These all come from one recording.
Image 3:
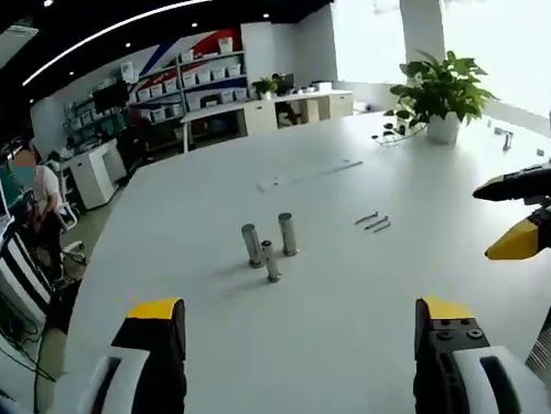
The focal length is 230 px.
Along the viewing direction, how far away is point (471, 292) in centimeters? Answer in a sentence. Seen from the camera, point (471, 292) lies at a depth of 21.7 cm.
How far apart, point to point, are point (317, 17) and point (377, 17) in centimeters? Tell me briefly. Straight-line distance, point (317, 17) to point (377, 17): 199.8 cm.
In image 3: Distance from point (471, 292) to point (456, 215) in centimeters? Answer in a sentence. The segment joining point (456, 215) and point (471, 292) has a length of 21.9 cm.
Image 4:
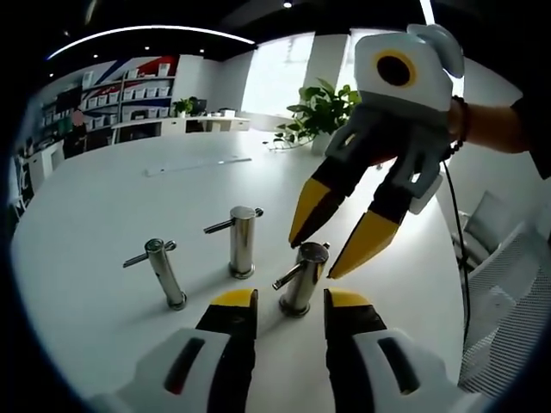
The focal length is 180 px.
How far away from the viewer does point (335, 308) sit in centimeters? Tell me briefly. Point (335, 308) appears at a camera distance of 8.4 cm.
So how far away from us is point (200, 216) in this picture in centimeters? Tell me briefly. The photo places point (200, 216) at a depth of 22.9 cm.
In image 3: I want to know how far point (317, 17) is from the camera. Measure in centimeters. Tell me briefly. Point (317, 17) sits 391.5 cm from the camera.
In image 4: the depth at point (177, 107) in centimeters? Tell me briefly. Looking through the camera, point (177, 107) is about 241.6 cm away.
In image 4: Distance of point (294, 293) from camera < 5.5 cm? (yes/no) no
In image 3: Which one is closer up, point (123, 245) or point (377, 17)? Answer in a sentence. In the comparison between point (123, 245) and point (377, 17), the closer to the camera is point (123, 245).
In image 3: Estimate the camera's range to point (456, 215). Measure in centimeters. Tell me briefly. Point (456, 215) is at a depth of 37.7 cm.
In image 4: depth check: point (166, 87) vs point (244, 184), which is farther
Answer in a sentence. Looking at point (166, 87) and point (244, 184), the one further back is point (166, 87).
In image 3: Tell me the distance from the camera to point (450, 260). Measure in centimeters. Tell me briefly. Looking through the camera, point (450, 260) is about 28.4 cm away.
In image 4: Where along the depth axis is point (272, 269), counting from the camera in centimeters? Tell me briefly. The distance between the lens and point (272, 269) is 17.8 cm.
